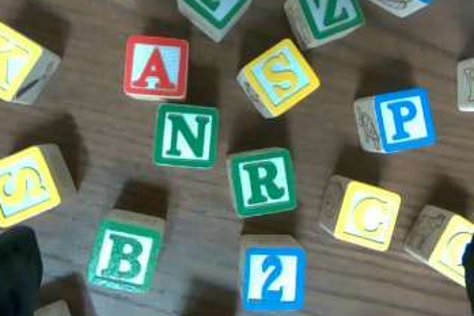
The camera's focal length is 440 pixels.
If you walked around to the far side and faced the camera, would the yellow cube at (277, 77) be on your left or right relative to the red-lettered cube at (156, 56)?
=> Left.
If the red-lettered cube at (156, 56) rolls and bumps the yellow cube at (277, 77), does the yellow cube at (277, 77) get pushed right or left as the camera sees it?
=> Right.
